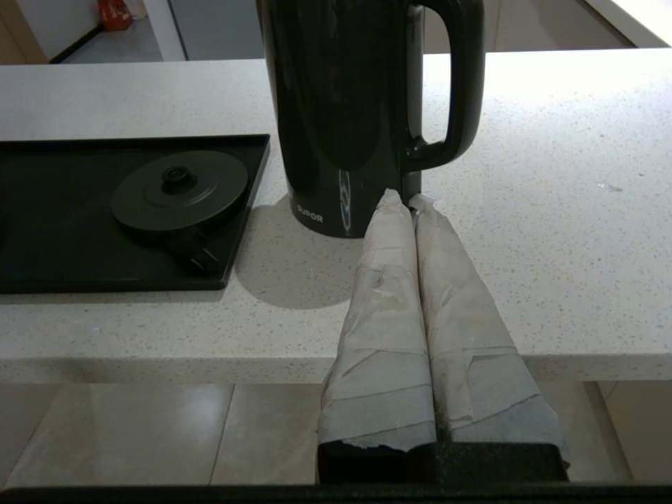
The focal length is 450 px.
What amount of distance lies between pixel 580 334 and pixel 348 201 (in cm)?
21.9

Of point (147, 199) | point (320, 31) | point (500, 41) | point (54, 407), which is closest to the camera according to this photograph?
point (320, 31)

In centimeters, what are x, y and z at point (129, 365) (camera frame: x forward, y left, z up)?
(36.8, 16.2, -9.0)

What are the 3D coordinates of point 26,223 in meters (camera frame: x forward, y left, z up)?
(0.494, 0.320, 0.030)

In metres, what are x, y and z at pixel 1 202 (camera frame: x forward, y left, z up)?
(0.525, 0.367, 0.054)

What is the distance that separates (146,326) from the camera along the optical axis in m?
0.38

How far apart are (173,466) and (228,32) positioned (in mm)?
1629

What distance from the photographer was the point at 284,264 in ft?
1.38

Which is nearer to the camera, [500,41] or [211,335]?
[211,335]

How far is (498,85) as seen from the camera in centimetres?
63.1

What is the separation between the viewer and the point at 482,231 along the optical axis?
1.386 feet

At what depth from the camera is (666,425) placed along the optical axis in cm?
90.5

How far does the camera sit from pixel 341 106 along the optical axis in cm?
34.3

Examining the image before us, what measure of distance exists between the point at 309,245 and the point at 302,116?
125 millimetres

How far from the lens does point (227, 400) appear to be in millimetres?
1299

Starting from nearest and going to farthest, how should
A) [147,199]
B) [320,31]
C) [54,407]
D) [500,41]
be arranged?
1. [320,31]
2. [147,199]
3. [54,407]
4. [500,41]

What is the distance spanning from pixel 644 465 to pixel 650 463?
0.02m

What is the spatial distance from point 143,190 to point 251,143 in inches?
5.60

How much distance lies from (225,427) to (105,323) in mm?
959

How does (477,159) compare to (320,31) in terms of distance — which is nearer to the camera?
(320,31)

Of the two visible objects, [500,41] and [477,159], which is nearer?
[477,159]

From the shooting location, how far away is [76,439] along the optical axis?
126.0 centimetres

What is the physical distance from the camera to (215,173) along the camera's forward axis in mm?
496
